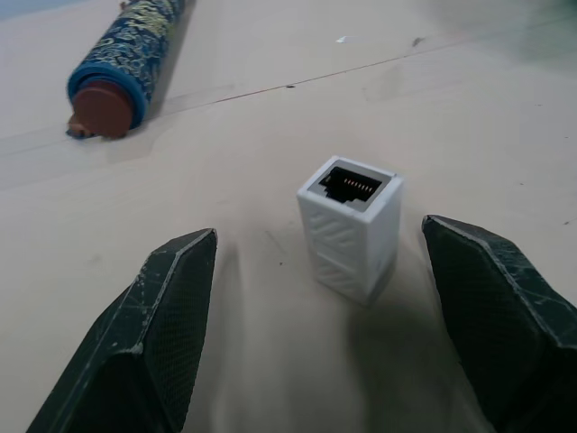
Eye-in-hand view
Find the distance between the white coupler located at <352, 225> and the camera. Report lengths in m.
Roughly 0.081 m from the viewpoint.
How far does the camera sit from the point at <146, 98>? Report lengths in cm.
17.7 cm, roughly.
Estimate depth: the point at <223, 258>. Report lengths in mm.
Approximately 114 mm.
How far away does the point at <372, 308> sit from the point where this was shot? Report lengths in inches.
The camera is 3.8 in from the point at <372, 308>.
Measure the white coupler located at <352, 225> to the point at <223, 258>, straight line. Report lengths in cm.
About 5.0 cm apart.
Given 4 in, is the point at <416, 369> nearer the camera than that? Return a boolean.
true
